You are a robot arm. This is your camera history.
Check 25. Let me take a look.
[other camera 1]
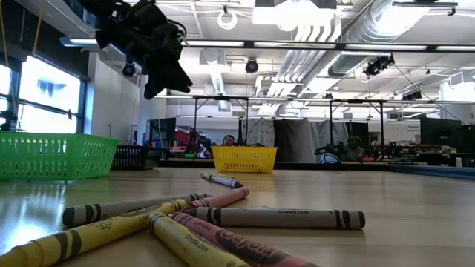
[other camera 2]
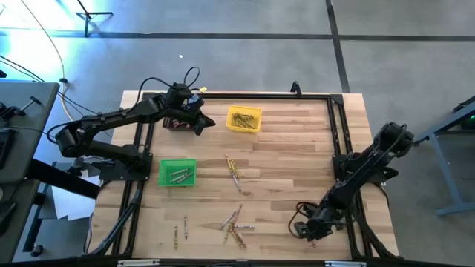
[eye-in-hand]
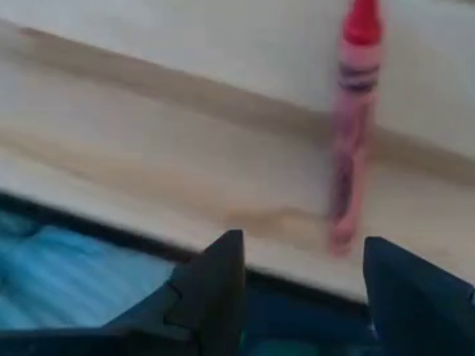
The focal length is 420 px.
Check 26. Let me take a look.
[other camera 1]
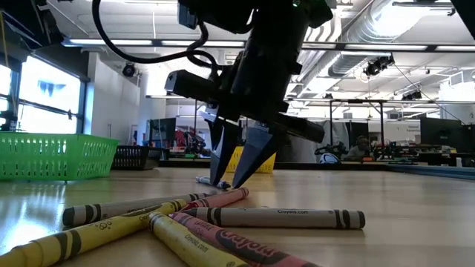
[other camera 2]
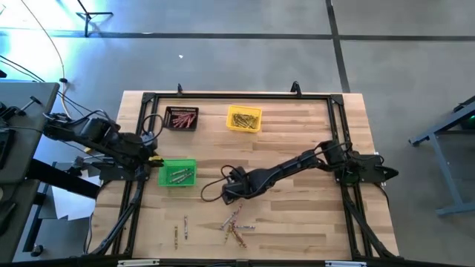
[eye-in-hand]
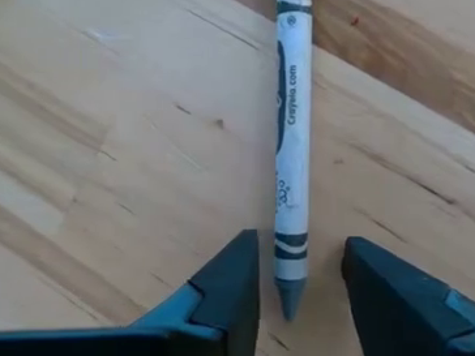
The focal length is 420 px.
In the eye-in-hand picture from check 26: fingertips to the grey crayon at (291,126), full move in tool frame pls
0.3 in left, 1.4 in up and 0.3 in back
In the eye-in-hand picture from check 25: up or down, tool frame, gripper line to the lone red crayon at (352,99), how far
1.5 in up
